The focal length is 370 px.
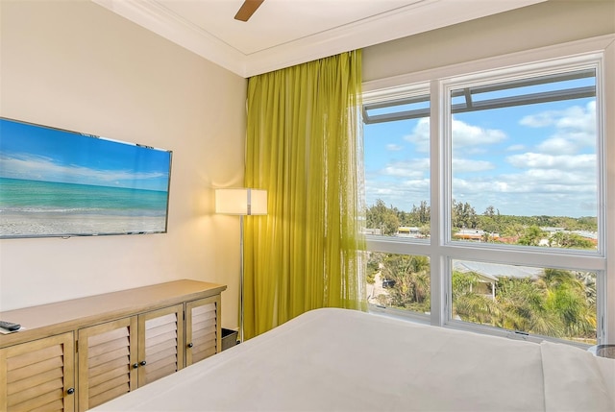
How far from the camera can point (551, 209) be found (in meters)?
2.43

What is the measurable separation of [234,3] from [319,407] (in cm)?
262

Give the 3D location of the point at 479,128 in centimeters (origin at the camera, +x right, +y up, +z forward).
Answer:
(127, 57, 270)

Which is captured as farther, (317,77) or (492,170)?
(317,77)

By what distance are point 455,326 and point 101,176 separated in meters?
2.71

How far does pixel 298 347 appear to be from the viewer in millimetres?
1518

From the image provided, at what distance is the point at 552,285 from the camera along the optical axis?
2.40 meters

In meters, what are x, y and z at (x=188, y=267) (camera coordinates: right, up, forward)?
(-0.99, -0.51, 3.06)

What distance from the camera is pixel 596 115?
230 cm

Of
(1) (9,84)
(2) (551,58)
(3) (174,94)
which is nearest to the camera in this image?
(1) (9,84)

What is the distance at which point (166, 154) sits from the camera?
2801 mm

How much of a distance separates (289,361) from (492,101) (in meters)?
2.34

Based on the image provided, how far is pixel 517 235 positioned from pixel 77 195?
2.90 m

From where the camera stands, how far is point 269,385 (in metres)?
1.19

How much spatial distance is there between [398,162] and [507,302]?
1315 mm

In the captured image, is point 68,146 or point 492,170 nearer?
point 68,146

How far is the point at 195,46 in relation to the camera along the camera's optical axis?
3.07 meters

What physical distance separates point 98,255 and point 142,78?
131 centimetres

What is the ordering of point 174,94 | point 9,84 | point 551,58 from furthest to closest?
point 174,94 → point 551,58 → point 9,84

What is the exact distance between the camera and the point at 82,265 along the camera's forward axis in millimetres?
2312

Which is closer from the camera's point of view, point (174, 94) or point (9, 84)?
point (9, 84)

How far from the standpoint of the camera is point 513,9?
7.87ft

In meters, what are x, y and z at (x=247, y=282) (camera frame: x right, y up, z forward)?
(-0.58, -0.74, 3.53)
